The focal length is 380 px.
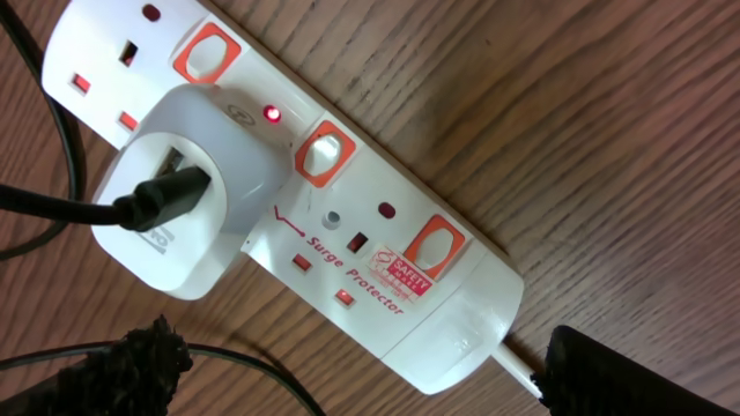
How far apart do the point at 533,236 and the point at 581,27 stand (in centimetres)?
8.2

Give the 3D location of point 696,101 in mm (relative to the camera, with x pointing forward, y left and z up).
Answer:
(136, -121, 39)

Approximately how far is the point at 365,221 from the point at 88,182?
14.3 centimetres

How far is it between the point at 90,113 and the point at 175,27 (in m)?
0.049

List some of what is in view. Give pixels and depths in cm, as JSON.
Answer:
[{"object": "socket", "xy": [382, 250], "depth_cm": 14.1}, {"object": "small red lamp", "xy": [274, 113], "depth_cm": 13.6}, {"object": "white adapter", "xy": [252, 157], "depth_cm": 11.0}, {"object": "charger", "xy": [69, 208], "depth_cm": 7.6}]

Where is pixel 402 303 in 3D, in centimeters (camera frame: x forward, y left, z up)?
(14.6, -1.4, -3.8)

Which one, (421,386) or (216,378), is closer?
(421,386)

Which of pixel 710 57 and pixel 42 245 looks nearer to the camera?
pixel 710 57

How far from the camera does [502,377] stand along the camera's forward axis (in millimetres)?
180

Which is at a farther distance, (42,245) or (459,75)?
(42,245)

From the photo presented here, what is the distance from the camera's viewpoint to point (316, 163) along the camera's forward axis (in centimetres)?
13.8

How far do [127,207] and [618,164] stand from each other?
0.166m

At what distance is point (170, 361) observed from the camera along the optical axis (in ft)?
0.293

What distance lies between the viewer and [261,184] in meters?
0.112

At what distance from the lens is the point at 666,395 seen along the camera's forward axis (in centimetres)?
6.1

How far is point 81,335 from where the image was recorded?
21.3 cm

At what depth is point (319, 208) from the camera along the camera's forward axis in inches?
5.53

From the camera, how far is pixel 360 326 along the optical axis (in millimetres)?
153
